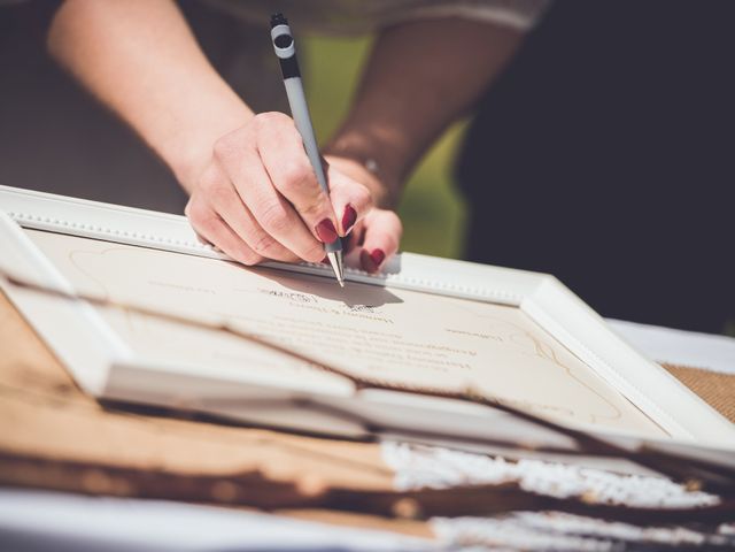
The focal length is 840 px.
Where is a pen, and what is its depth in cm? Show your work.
Pixel: (303, 117)
Edge pixels: (276, 14), (342, 285)
Size in the image = √((342 - 276)² + (285 - 14)²) = 279 px
Physical size ≈ 13.3 cm
Depth = focal length × physical size / size in the image = 840 × 13.3 / 279 = 40.0 cm
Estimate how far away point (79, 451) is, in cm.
27.3
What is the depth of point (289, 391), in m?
0.296
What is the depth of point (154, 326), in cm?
31.7
